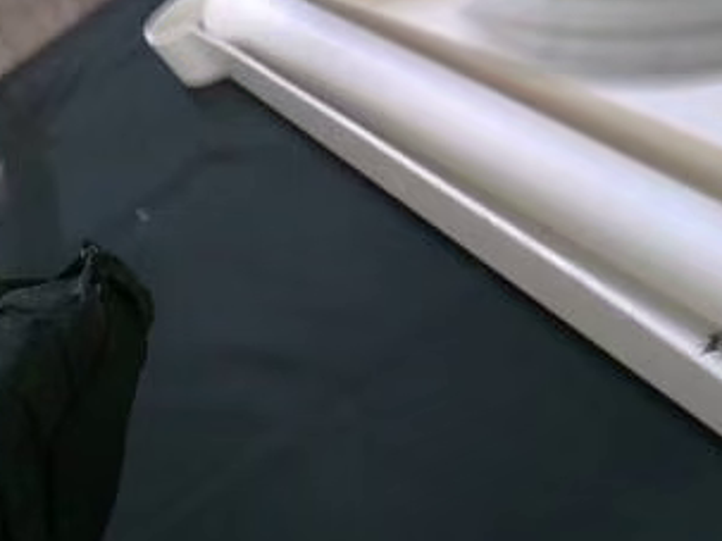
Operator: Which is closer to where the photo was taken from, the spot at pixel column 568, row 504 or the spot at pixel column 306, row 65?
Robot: the spot at pixel column 568, row 504
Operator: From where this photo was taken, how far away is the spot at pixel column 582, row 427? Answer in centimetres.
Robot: about 24.2 centimetres
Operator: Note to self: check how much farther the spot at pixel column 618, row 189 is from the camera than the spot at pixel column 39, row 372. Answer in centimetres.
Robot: about 17.9 centimetres
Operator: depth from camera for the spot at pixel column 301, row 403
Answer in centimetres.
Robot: about 30.5 centimetres
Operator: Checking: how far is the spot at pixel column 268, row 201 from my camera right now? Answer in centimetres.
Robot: about 40.1 centimetres
